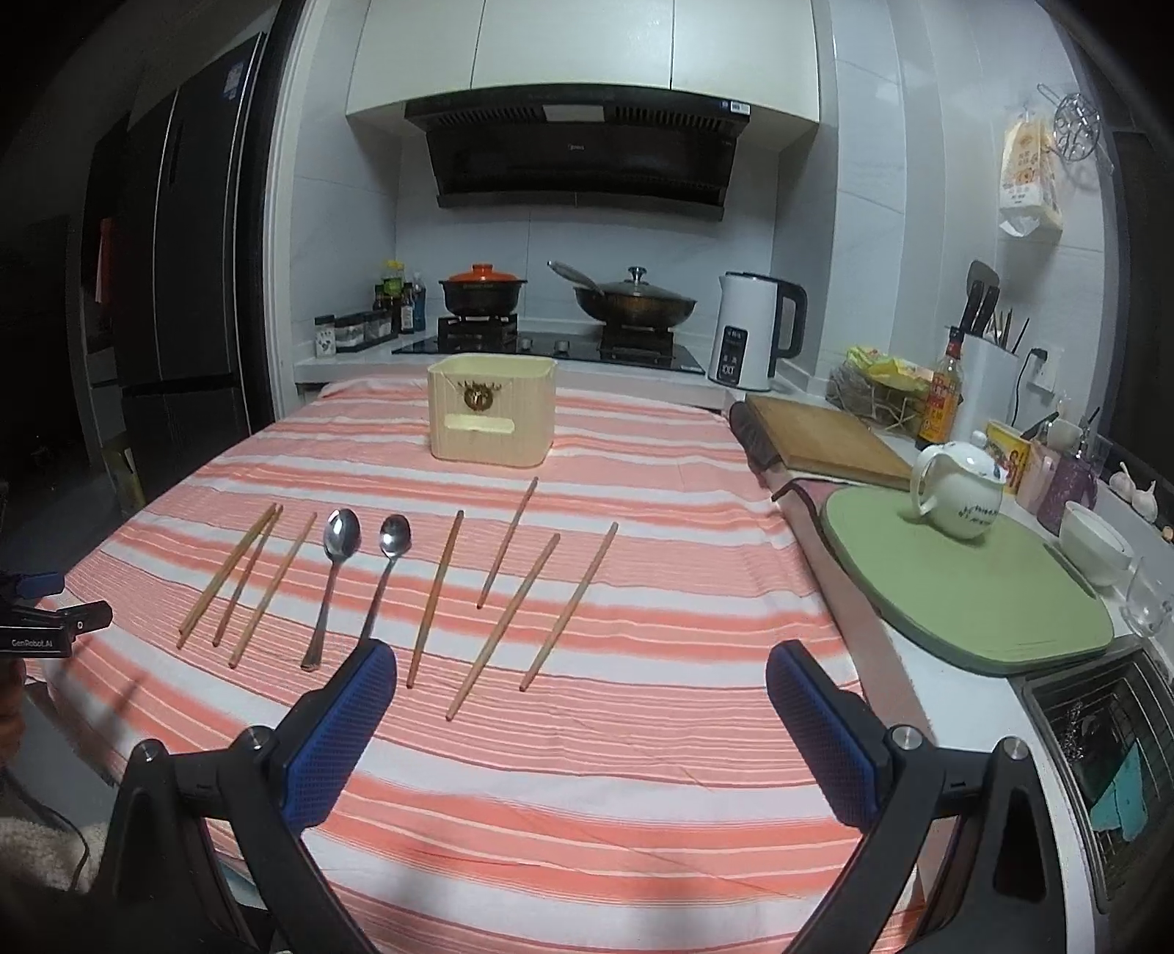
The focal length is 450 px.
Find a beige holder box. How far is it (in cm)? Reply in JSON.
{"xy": [491, 405], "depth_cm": 55.9}
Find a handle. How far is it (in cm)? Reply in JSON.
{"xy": [927, 455], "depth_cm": 34.5}
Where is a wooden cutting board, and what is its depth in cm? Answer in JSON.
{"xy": [829, 442], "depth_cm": 55.8}
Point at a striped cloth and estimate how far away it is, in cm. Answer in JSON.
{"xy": [637, 803], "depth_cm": 21.2}
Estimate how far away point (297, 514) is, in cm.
45.2
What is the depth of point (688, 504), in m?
0.528
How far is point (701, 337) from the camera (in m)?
1.371
